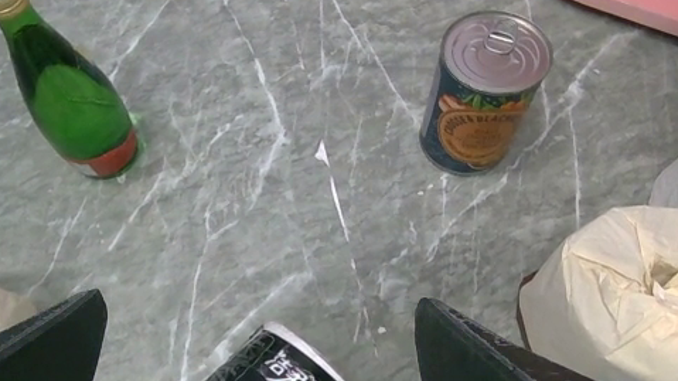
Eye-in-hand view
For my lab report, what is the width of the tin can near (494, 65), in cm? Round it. Roughly 7 cm.
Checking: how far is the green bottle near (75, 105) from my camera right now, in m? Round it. That's 0.41 m.
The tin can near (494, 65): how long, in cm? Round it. Best guess, 12 cm.
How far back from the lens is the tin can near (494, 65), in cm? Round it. Estimated at 37 cm.
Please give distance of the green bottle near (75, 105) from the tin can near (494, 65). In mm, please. 299 mm or so.
